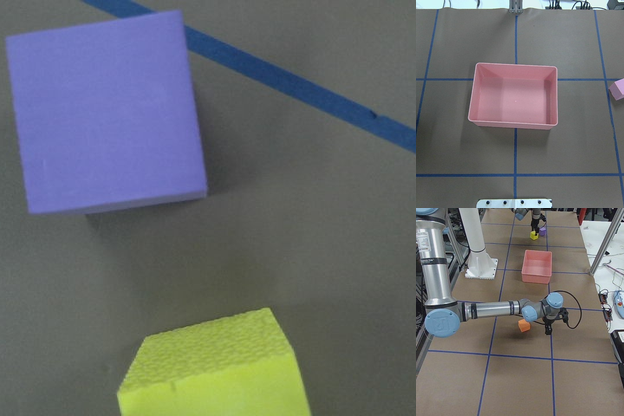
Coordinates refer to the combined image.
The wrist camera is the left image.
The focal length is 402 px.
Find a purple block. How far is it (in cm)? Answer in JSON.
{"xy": [104, 112], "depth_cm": 13.1}
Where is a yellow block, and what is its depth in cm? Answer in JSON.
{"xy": [212, 373], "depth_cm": 12.1}
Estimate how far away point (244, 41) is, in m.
0.193
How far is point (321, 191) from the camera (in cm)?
19.1
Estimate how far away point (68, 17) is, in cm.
19.8
